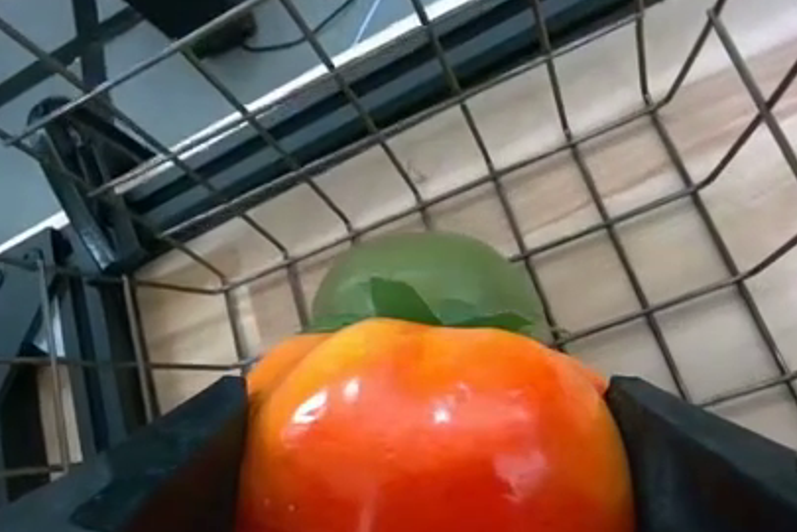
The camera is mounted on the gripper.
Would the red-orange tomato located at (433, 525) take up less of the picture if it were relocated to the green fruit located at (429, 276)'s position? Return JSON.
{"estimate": "yes"}
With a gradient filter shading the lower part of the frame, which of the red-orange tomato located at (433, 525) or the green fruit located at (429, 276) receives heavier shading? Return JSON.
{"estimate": "the red-orange tomato"}
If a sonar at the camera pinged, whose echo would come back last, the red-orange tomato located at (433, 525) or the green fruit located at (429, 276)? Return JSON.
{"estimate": "the green fruit"}
